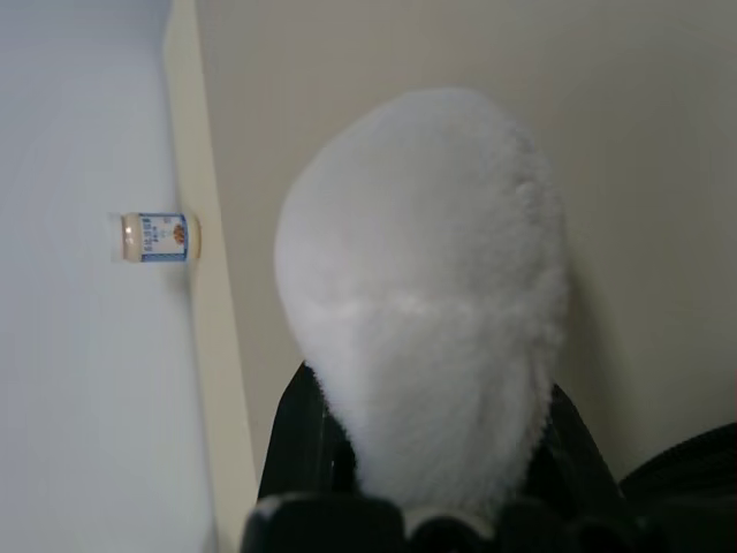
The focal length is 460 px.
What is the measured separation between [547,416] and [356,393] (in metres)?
0.03

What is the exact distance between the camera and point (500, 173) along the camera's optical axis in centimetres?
6.3

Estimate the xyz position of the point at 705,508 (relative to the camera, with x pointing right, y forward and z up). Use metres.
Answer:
(0.045, 0.059, -0.031)

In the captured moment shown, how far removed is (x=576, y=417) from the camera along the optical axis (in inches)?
2.67

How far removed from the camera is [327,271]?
0.197 feet

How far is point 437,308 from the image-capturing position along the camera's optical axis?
58mm

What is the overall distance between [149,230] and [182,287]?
8.53 inches

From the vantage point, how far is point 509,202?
0.06m

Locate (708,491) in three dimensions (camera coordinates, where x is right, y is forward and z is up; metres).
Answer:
(0.070, 0.092, -0.044)

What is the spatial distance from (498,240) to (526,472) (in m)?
0.03

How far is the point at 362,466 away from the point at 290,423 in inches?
0.47

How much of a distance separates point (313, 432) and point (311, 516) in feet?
0.03

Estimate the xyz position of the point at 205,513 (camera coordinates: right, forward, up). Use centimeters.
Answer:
(-22.9, 63.3, -33.1)

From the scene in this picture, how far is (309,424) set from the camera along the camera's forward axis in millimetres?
63

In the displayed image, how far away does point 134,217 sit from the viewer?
48.1cm

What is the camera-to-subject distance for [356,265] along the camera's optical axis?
0.06m

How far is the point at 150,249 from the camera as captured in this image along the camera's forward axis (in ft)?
1.59

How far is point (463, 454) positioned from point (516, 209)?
3.3 centimetres
